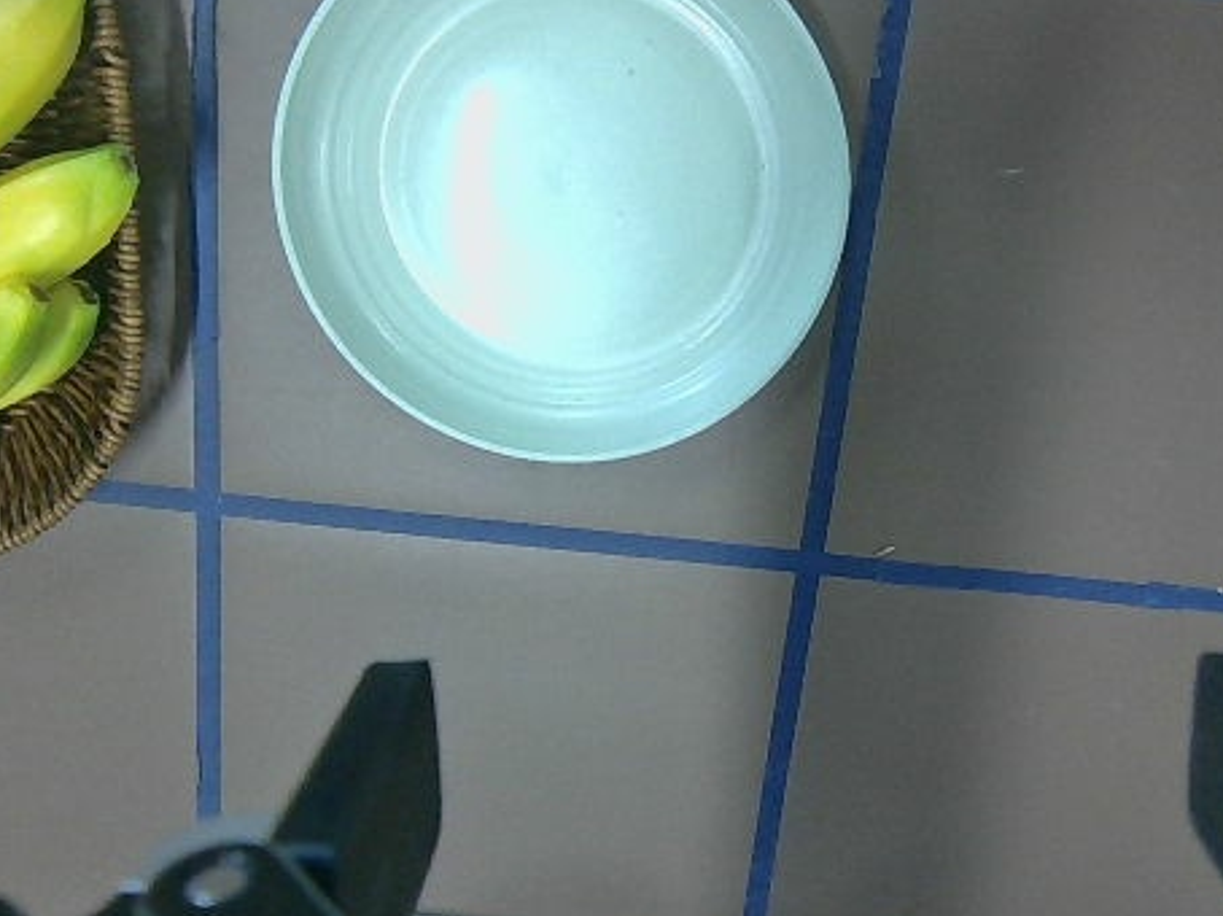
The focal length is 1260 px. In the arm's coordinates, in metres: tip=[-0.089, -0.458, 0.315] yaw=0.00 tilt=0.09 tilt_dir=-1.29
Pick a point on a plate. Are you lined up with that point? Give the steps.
Plate: at (567, 157)
Going straight down, the gripper lands at: (750, 238)
Gap right in the image ≈ -0.064 m
Gap up in the image ≈ 0.030 m
Image right, in the arm's axes = (cos(yaw), sin(yaw)) = (cos(0.00), sin(0.00)) = (1.000, 0.000)
Image up, in the arm's axes = (-sin(yaw), cos(yaw)) = (0.000, 1.000)
Move = gap right × image right + gap up × image up = -0.064 × (1.000, 0.000) + 0.030 × (0.000, 1.000) = (-0.064, 0.030) m
Target = tip + move = (-0.089, -0.458) + (-0.064, 0.030) = (-0.153, -0.428) m
Distance to move = √((-0.064)² + 0.030²) = 0.071 m
Lined up (within 0.02 m)? 0.071 ≥ 0.02, so no
